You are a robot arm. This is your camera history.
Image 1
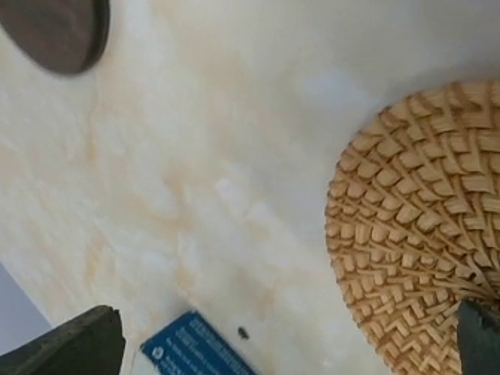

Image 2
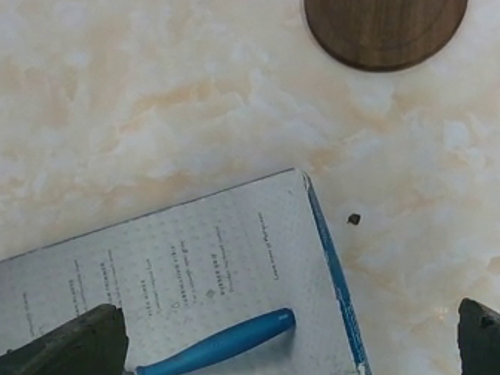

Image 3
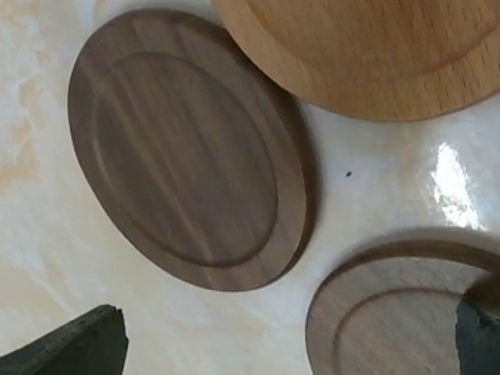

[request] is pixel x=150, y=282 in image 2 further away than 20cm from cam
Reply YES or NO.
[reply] YES
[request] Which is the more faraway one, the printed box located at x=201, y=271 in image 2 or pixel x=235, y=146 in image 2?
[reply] Pixel x=235, y=146 in image 2
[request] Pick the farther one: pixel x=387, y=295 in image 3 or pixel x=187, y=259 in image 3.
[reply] Pixel x=187, y=259 in image 3
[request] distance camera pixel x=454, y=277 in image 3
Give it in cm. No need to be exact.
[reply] Approx. 14cm
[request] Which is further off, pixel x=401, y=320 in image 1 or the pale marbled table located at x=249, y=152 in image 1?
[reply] The pale marbled table located at x=249, y=152 in image 1
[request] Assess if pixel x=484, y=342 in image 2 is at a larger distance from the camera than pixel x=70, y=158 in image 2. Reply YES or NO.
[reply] NO
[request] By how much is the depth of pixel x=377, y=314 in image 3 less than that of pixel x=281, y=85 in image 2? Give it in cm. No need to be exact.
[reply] 18cm
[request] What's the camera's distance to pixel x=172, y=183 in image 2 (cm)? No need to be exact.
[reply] Approx. 34cm
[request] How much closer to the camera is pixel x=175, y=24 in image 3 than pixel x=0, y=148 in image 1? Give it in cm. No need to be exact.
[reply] 19cm
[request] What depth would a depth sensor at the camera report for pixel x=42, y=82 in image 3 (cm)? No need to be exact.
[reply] Approx. 21cm
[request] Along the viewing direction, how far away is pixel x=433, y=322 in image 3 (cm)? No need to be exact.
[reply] Approx. 15cm
